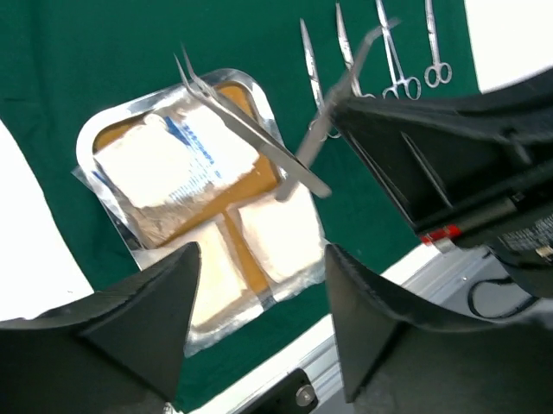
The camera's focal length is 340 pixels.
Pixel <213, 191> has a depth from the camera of 34.5 cm.
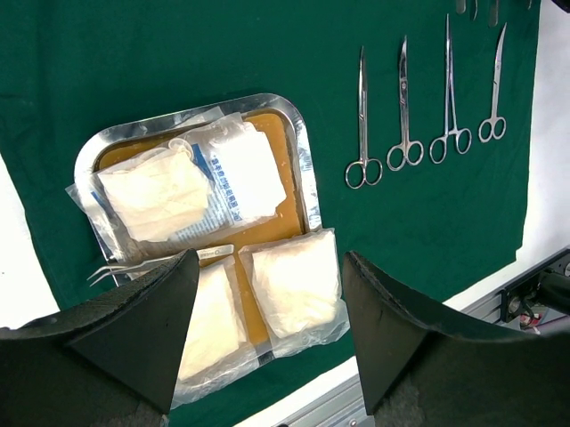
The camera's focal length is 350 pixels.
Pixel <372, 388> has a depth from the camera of 10.1 cm.
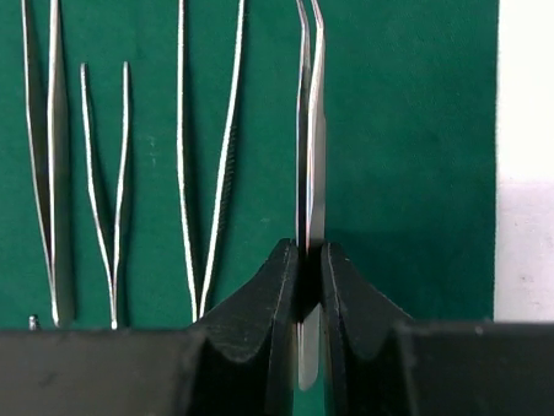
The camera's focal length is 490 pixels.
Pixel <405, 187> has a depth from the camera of 15.0 cm.
